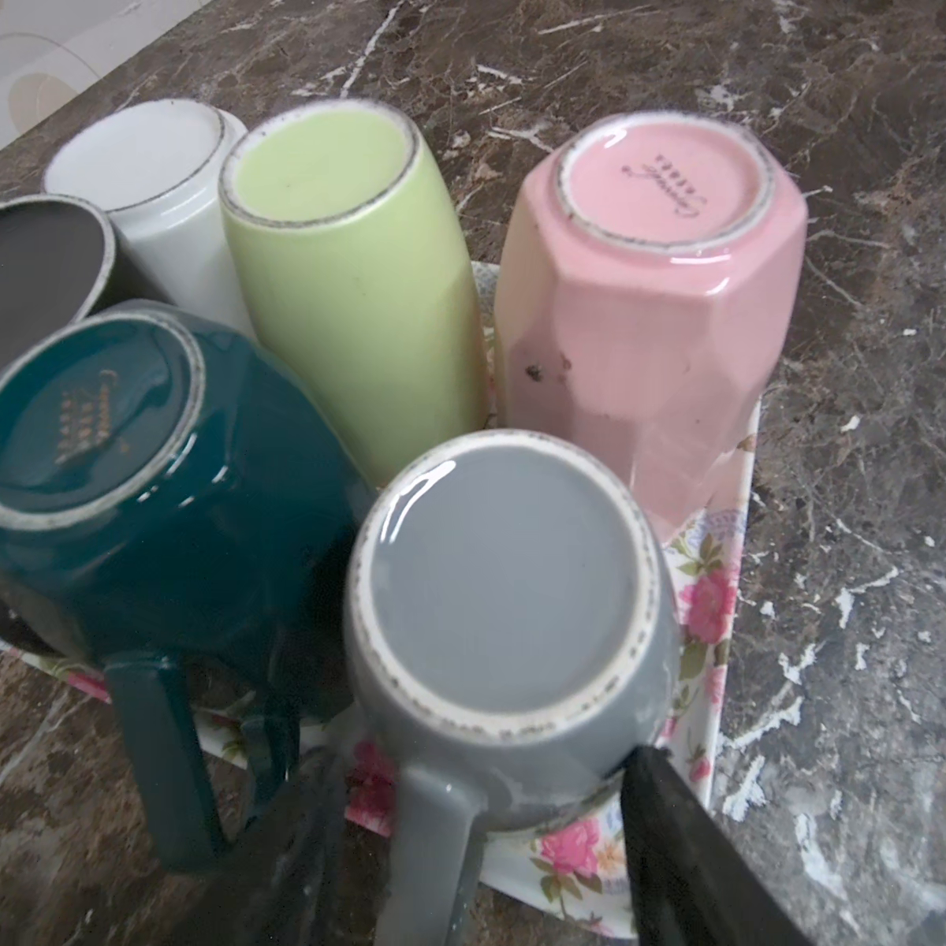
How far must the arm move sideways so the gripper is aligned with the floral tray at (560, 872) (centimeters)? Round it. right 2 cm
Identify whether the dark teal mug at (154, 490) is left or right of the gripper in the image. left
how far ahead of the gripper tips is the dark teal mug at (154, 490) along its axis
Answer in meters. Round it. 0.02 m
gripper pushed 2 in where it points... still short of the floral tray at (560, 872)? no
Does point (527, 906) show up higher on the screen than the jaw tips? no
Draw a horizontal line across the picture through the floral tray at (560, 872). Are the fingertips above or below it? above
